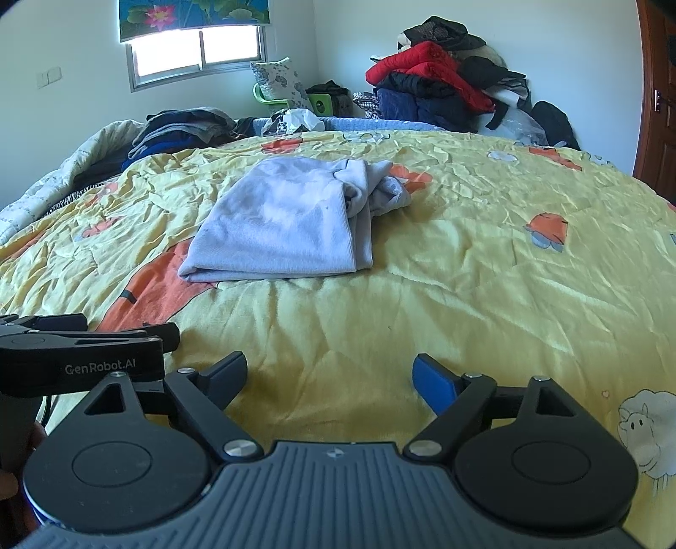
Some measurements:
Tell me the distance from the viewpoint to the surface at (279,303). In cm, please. Close to 20.0 centimeters.
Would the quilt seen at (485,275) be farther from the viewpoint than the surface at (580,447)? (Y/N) Y
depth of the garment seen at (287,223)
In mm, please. I'd say 235 millimeters.
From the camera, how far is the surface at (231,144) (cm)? Around 70.3 centimeters.
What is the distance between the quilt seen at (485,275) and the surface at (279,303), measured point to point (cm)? I'd say 14.4 centimeters.
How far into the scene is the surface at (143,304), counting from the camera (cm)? I'd estimate 20.7 centimeters.
